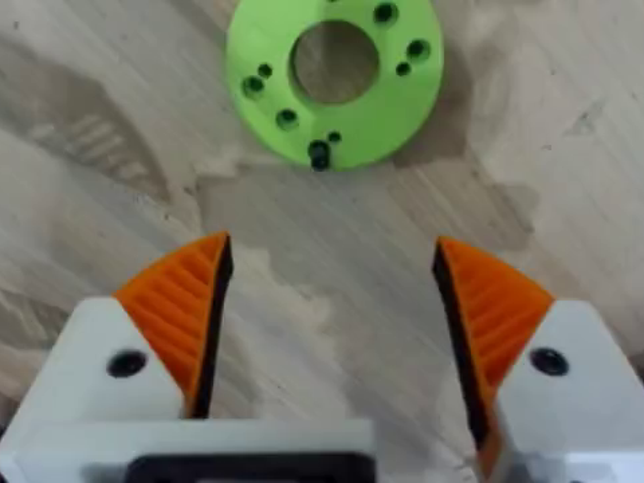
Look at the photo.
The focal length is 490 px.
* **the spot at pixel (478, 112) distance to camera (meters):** 0.22
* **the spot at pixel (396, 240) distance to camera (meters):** 0.26
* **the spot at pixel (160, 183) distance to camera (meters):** 0.25
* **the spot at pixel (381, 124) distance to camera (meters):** 0.21
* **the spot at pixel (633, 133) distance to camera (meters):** 0.23
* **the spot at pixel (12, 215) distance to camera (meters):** 0.26
